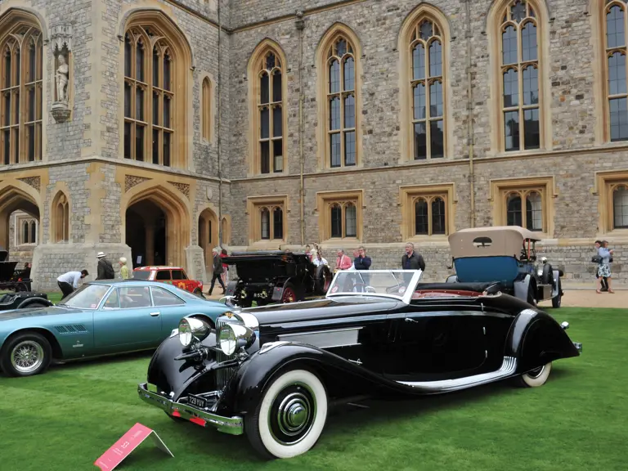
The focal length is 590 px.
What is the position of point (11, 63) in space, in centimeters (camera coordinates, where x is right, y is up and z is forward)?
(-1116, 636, 2178)

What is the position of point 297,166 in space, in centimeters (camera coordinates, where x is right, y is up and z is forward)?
(-66, 271, 2309)

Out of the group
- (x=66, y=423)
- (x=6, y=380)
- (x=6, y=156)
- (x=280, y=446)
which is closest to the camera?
(x=280, y=446)

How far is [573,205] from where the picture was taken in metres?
18.6

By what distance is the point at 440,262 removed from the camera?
65.6ft

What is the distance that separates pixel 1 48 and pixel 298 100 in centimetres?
1120

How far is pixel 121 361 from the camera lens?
305 inches

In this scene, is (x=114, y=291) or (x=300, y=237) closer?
(x=114, y=291)

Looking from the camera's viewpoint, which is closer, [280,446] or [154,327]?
[280,446]

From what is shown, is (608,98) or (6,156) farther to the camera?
(6,156)

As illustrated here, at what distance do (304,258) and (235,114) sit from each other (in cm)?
1239

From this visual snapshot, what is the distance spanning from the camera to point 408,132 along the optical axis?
2117 centimetres

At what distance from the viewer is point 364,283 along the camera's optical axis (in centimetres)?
546

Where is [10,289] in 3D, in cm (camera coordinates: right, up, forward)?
(-788, -139, 1530)

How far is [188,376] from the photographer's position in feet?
14.4

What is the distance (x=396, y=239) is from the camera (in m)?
21.0

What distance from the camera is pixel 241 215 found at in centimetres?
2430

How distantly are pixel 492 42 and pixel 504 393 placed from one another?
16.9m

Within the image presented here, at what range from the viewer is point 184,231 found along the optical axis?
2227 cm

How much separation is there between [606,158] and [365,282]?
15.6 meters

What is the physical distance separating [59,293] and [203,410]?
52.3ft

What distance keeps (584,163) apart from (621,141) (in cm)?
120

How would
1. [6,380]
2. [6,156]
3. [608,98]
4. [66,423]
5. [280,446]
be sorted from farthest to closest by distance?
1. [6,156]
2. [608,98]
3. [6,380]
4. [66,423]
5. [280,446]
